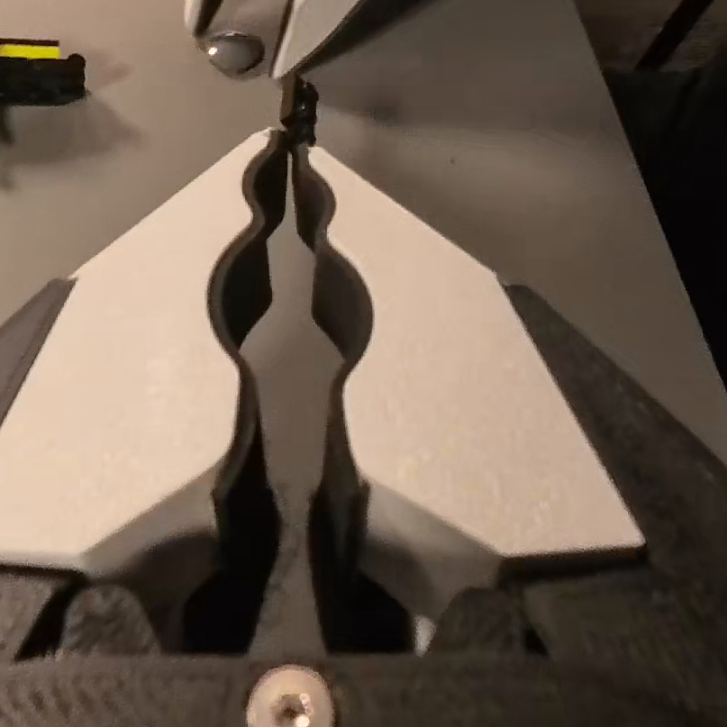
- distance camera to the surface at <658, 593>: 7 cm
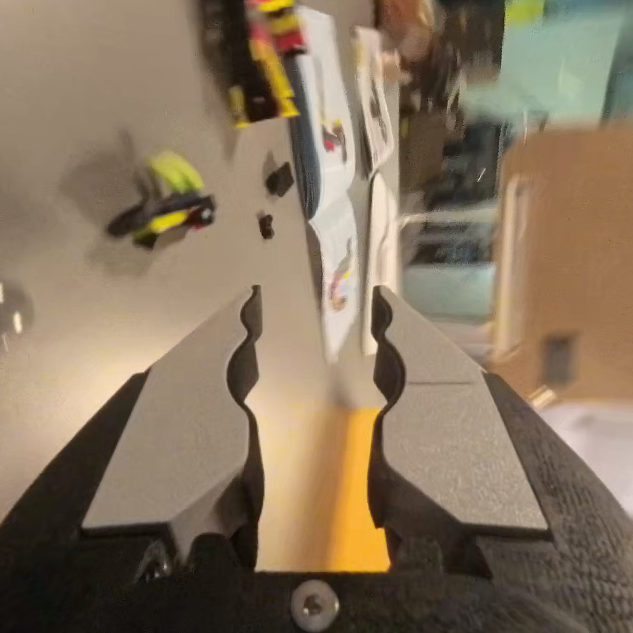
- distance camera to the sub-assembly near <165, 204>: 14 cm
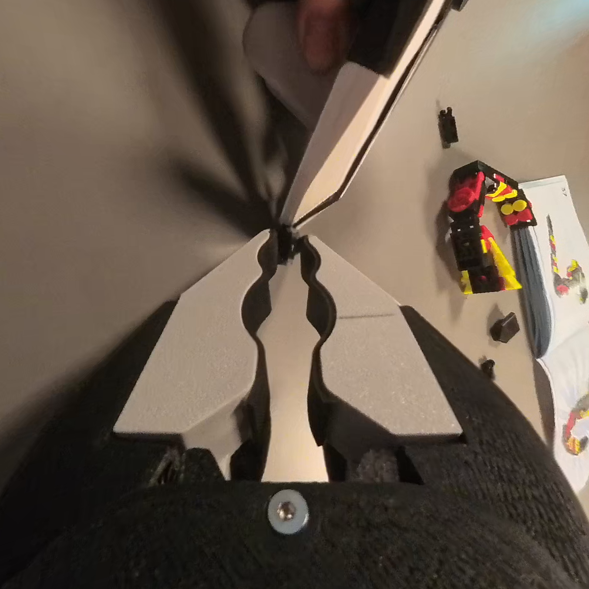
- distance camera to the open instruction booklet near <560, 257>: 28 cm
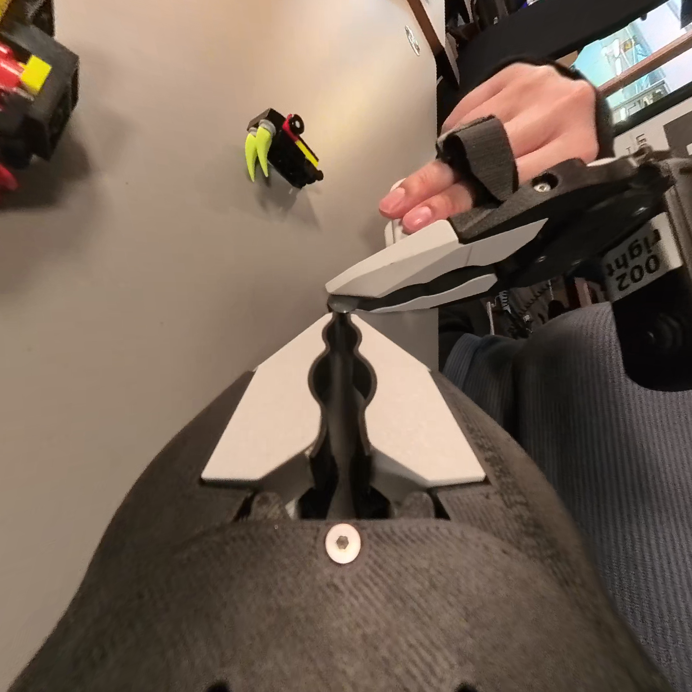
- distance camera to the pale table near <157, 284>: 10 cm
